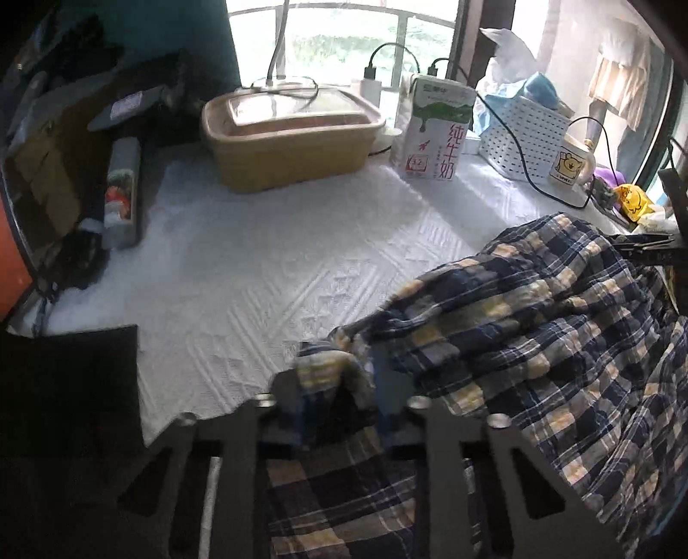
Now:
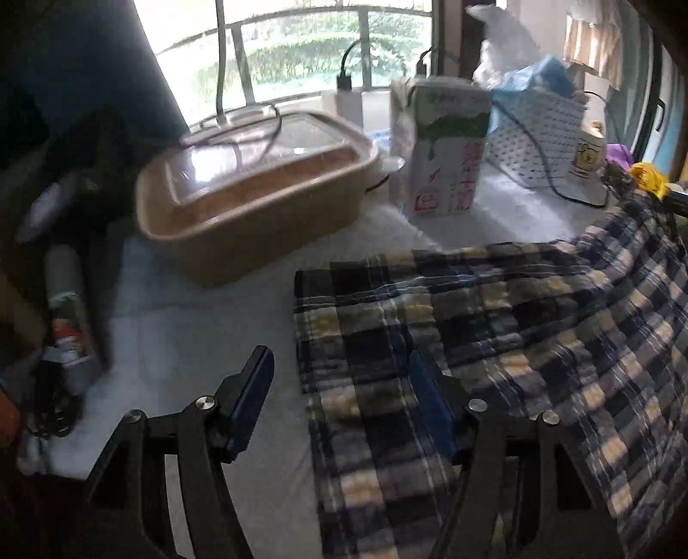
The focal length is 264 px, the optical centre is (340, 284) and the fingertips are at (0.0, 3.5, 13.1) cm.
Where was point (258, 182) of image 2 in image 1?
[295, 121]
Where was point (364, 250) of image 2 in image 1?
[362, 187]
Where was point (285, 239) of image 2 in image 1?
[304, 167]
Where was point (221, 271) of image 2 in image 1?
[252, 181]
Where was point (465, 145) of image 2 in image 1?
[450, 127]
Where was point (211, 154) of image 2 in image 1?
[264, 99]
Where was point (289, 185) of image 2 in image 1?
[317, 126]
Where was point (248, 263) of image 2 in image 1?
[272, 178]
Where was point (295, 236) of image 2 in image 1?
[312, 167]
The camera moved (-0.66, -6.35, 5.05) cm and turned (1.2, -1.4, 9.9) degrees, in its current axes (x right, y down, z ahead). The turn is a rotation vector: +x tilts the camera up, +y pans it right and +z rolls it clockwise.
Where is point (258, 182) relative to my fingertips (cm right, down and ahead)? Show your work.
Same point in image 1: (295, 121)
Lens distortion: too large to triangulate
Estimated depth ~ 14.1 cm
Right of the camera ~ -4.8 cm
Down from the camera ~ -5.9 cm
From the fingertips = (right, down, depth) - fingertips = (-4.8, -5.9, 14.1) - (0.0, 3.5, 13.1) = (-4.8, -9.4, 1.0) cm
If I closed now, would that point be between the fingertips? no
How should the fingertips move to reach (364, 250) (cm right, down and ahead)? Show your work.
Same point in image 1: (362, 187)
Lens distortion: too large to triangulate
Estimated depth ~ 17.9 cm
Right of the camera = (x - centre x) * depth / focal length = (364 - 340) * 17.9 / 264 = 1.6 cm
Down from the camera = (y - centre y) * depth / focal length = (250 - 284) * 17.9 / 264 = -2.3 cm
From the fingertips = (right, down, depth) - fingertips = (1.6, -2.3, 17.9) - (0.0, 3.5, 13.1) = (1.6, -5.8, 4.8) cm
If I closed now, would that point be between the fingertips? no
